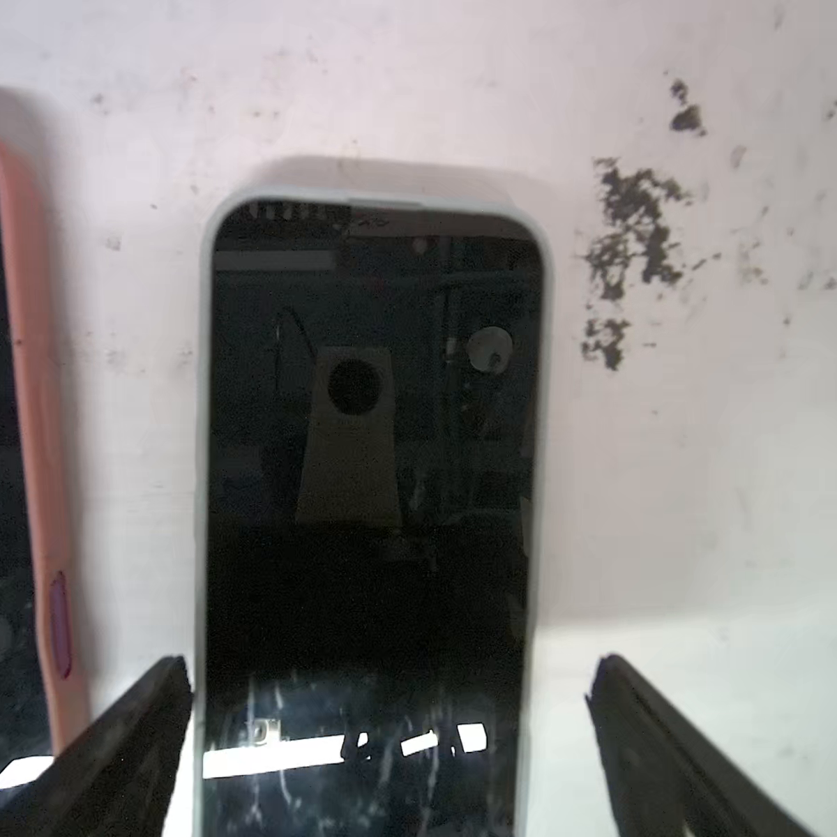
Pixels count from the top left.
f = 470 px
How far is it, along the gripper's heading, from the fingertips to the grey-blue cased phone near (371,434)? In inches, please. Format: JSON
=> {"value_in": 1.1}
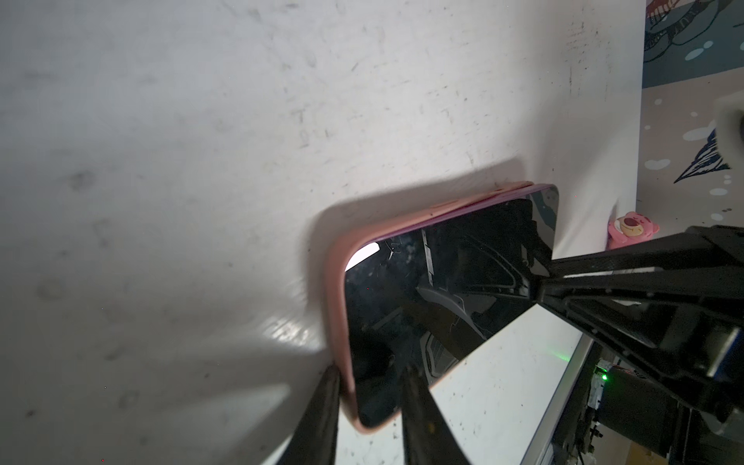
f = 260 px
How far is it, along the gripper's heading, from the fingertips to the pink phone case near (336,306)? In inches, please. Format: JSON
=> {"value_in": 0.2}
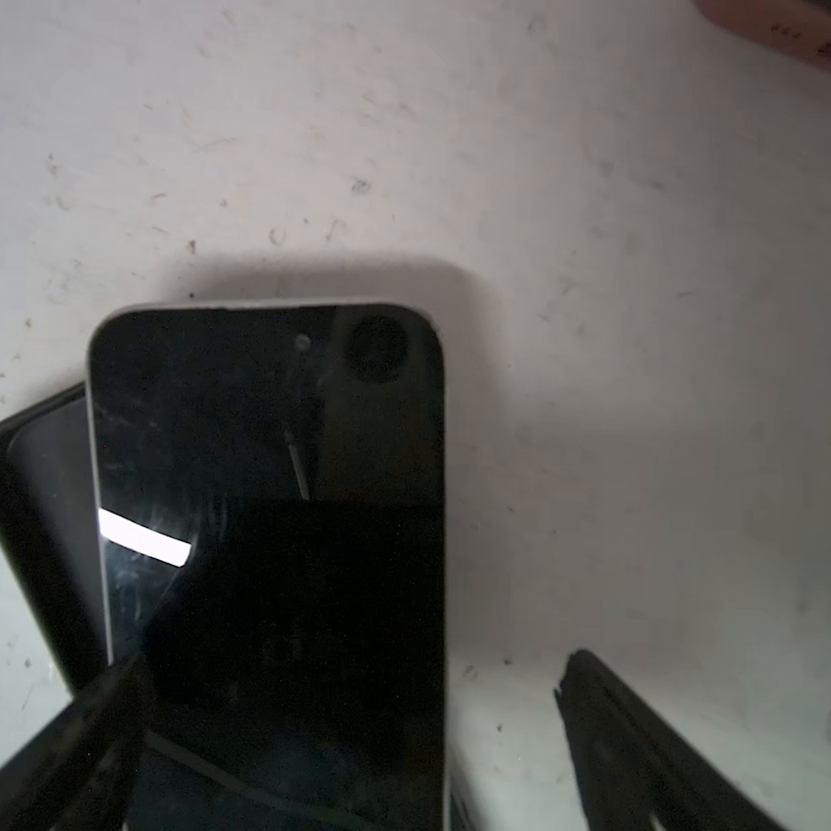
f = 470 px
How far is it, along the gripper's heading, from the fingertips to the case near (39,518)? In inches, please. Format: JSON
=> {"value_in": 1.0}
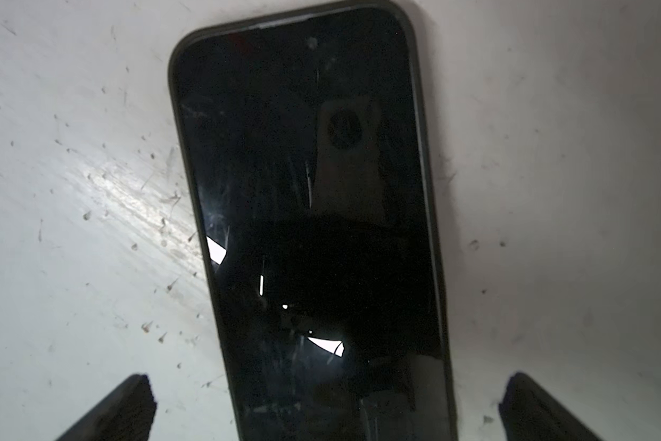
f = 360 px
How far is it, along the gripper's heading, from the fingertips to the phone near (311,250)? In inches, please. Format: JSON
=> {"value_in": 1.3}
